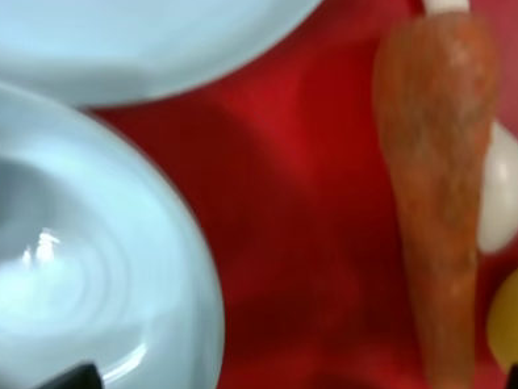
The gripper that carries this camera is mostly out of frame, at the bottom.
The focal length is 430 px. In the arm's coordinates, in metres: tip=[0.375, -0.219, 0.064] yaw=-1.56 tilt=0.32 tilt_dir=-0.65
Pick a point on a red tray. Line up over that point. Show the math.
Red tray: pixel (260, 142)
Going straight down, the gripper lands at: (268, 288)
Offset right in the picture ≈ -0.002 m
Offset up in the picture ≈ 0.053 m
Picture right, in the arm's axes = (cos(yaw), sin(yaw)) = (cos(-1.56), sin(-1.56)) = (0.011, -1.000)
Picture up, in the arm's axes = (-sin(yaw), cos(yaw)) = (1.000, 0.011)
Move = offset right · picture right + offset up · picture up = -0.002 · (0.011, -1.000) + 0.053 · (1.000, 0.011) = (0.053, 0.003) m
Goal = tip + move = (0.375, -0.219) + (0.053, 0.003) = (0.428, -0.216) m
Distance to move = √(0.053² + 0.003²) = 0.053 m
Lined up before the move (within 0.02 m)? 0.053 ≥ 0.02, so no
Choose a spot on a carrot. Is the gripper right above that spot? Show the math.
Carrot: pixel (435, 67)
Going straight down, the gripper lands at: (268, 288)
Offset right in the picture ≈ 0.042 m
Offset up in the picture ≈ 0.074 m
Picture right, in the arm's axes = (cos(yaw), sin(yaw)) = (cos(-1.56), sin(-1.56)) = (0.011, -1.000)
Picture up, in the arm's axes = (-sin(yaw), cos(yaw)) = (1.000, 0.011)
Move = offset right · picture right + offset up · picture up = 0.042 · (0.011, -1.000) + 0.074 · (1.000, 0.011) = (0.074, -0.041) m
Goal = tip + move = (0.375, -0.219) + (0.074, -0.041) = (0.449, -0.260) m
Distance to move = √(0.074² + (-0.041)²) = 0.085 m
Lined up (within 0.02 m)? 0.085 ≥ 0.02, so no
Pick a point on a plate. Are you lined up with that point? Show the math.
Plate: pixel (105, 50)
Going straight down, the gripper lands at: (268, 288)
Offset right in the picture ≈ -0.049 m
Offset up in the picture ≈ 0.080 m
Picture right, in the arm's axes = (cos(yaw), sin(yaw)) = (cos(-1.56), sin(-1.56)) = (0.011, -1.000)
Picture up, in the arm's axes = (-sin(yaw), cos(yaw)) = (1.000, 0.011)
Move = offset right · picture right + offset up · picture up = -0.049 · (0.011, -1.000) + 0.080 · (1.000, 0.011) = (0.079, 0.050) m
Goal = tip + move = (0.375, -0.219) + (0.079, 0.050) = (0.454, -0.169) m
Distance to move = √(0.079² + 0.050²) = 0.093 m
Lined up (within 0.02 m)? 0.093 ≥ 0.02, so no
